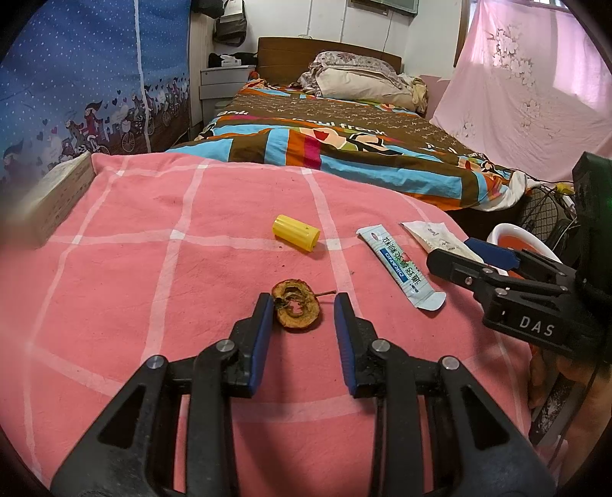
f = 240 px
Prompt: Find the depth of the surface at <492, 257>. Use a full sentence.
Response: In this image, the depth of the surface at <492, 257> is roughly 15.5 cm.

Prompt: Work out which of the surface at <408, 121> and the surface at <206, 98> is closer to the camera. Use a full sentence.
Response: Between the surface at <408, 121> and the surface at <206, 98>, the one more in the foreground is the surface at <408, 121>.

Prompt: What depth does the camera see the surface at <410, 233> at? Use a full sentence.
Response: The distance between the lens and the surface at <410, 233> is 17.6 cm.

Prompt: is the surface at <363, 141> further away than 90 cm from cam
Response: Nope

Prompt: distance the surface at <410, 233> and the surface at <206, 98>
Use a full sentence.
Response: Going straight from the surface at <410, 233> to the surface at <206, 98> covers 205.5 cm.

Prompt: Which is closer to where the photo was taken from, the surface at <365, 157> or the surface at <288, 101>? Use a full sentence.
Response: Of the surface at <365, 157> and the surface at <288, 101>, the camera is closer to the surface at <365, 157>.

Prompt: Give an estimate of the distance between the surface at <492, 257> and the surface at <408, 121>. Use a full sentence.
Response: The distance separating the surface at <492, 257> and the surface at <408, 121> is roughly 140.8 cm.

